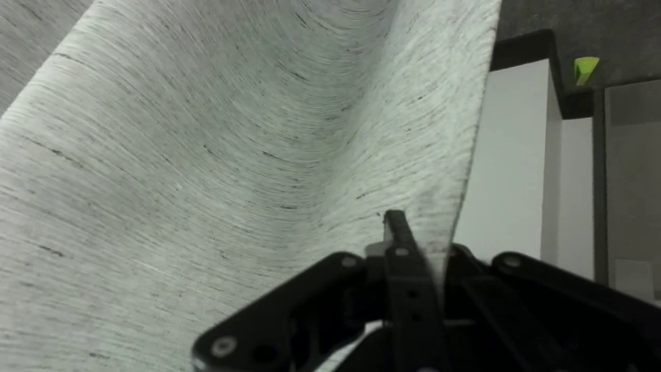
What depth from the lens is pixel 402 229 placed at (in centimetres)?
14.6

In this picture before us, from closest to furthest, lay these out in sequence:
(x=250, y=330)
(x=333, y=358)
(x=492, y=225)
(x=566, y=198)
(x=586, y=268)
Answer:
(x=250, y=330) → (x=333, y=358) → (x=492, y=225) → (x=586, y=268) → (x=566, y=198)

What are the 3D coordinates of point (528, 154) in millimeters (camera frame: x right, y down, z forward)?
(697, -113, 1343)

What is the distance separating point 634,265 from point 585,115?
74.7 cm

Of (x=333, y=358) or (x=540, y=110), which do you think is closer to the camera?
(x=333, y=358)

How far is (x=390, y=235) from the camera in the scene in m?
0.148

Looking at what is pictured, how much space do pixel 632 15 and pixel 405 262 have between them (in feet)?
6.123

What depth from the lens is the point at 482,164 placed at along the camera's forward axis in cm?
140.5

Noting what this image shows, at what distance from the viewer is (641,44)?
1.538 meters

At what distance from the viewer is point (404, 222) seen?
152 mm

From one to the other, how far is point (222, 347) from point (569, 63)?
2.060 m

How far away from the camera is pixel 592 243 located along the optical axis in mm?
1450

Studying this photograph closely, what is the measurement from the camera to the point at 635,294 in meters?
1.279

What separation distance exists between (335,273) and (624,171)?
183.5cm

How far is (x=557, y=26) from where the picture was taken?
1.580 m

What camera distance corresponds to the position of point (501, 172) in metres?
1.351

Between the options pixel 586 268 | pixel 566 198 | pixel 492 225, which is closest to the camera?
pixel 492 225

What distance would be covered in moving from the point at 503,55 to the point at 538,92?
0.289 meters

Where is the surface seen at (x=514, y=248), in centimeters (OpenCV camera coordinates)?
(57.2, 19.4, 118.5)

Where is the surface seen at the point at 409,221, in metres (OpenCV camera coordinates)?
(0.032, 0.014, 0.155)

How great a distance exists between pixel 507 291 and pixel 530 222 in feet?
4.126

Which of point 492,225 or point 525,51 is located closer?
point 492,225

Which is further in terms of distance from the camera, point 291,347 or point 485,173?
point 485,173
